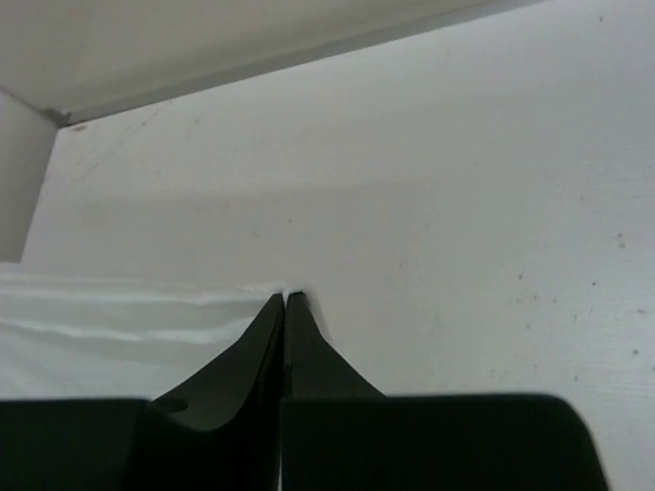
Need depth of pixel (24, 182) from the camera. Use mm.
849
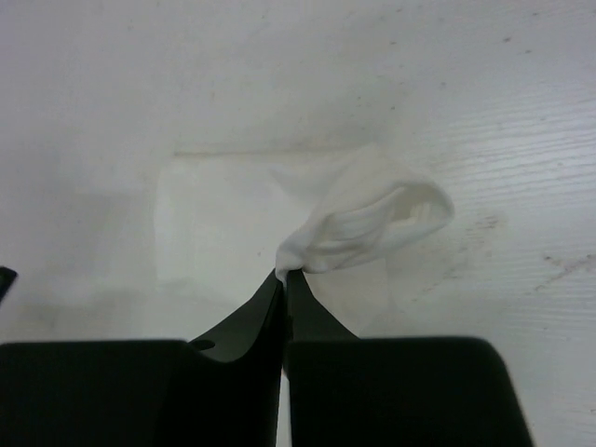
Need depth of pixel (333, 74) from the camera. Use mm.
279
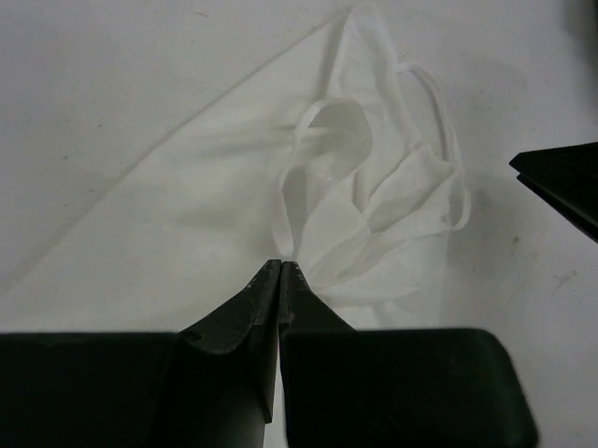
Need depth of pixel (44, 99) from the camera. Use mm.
220
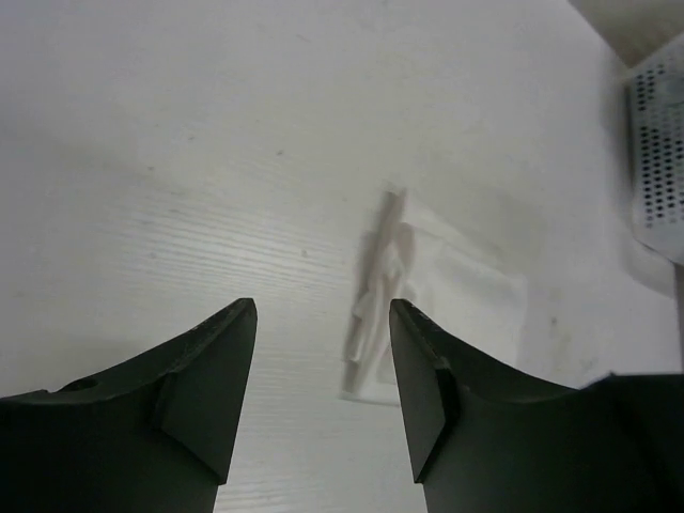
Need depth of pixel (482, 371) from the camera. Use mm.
80
